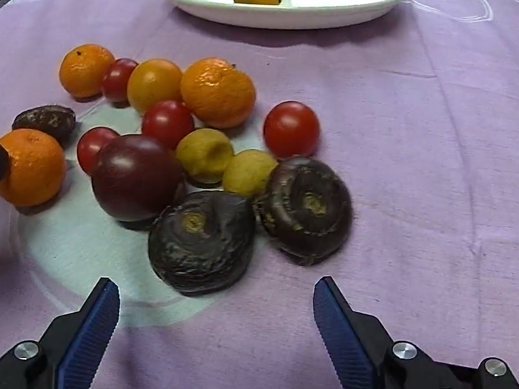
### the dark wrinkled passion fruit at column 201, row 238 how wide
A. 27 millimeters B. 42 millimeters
B

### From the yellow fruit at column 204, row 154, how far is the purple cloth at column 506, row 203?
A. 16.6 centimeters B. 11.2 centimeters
A

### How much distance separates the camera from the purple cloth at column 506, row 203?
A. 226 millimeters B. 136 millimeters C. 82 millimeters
B

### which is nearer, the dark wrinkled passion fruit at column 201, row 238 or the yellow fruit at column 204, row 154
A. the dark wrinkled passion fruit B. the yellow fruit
A

